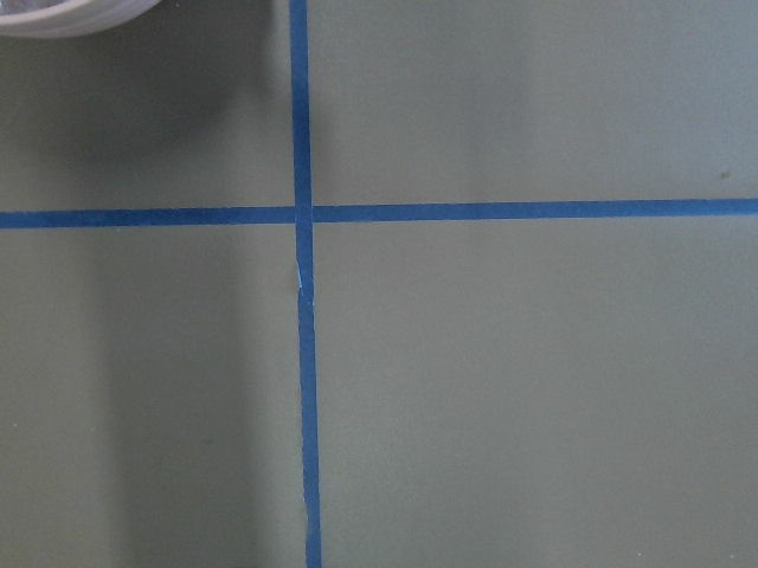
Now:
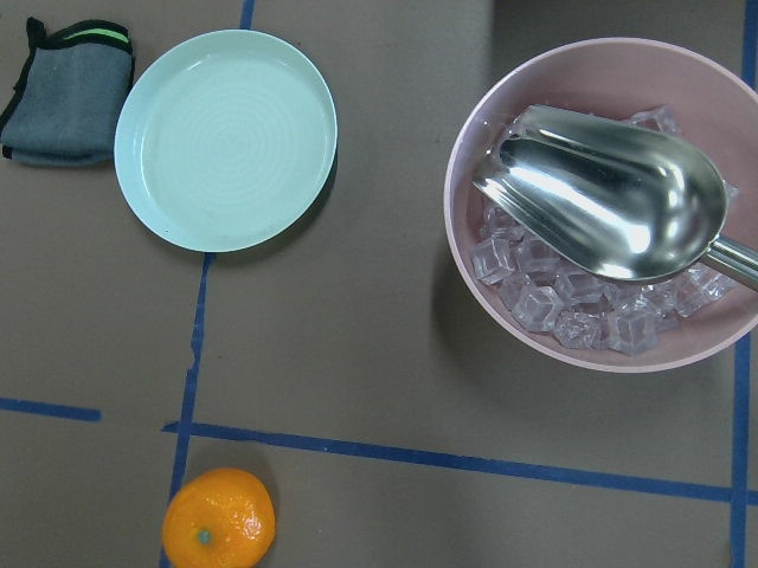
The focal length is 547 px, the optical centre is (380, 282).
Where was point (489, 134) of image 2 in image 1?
out of view
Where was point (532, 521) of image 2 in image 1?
[74, 276]
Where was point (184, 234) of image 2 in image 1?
out of view
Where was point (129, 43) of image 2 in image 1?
out of view
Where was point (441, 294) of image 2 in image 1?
out of view
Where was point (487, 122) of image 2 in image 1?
out of view
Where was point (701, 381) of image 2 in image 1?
[254, 84]
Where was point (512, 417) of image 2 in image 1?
[32, 156]
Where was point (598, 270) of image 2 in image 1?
out of view
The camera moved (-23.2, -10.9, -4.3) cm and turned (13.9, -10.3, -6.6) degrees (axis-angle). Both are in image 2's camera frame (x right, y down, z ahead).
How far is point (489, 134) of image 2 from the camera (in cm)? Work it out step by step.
Same point in image 1: out of view, so can't triangulate
Estimated depth: about 35.9 cm
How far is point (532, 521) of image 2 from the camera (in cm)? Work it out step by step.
Same point in image 1: (74, 276)
Lens distortion: small
Corrected for the turn = (74, 276) rotated by (-13.9, 10.3, 6.6) degrees = (183, 378)
Parallax in x = 183 - 532 = -349 px
Pixels from centre = 183 - 380 = -197 px
Depth = (focal length * move right - pixels from centre * move ahead) / parallax = (547 * (-23.2) - (-197) * (-4.3)) / (-349) = (-12690.4 - 847.1) / (-349) = -13537.5 / (-349) = 38.8 cm
